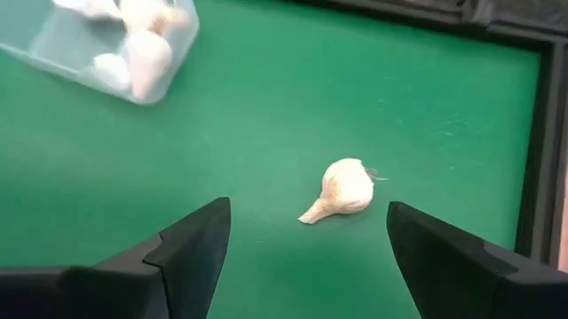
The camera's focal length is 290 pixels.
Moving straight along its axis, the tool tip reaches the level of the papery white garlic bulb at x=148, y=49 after 20 centimetres.
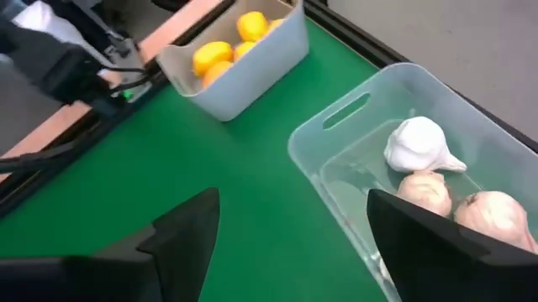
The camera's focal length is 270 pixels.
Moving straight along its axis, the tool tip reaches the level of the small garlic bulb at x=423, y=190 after 11 centimetres.
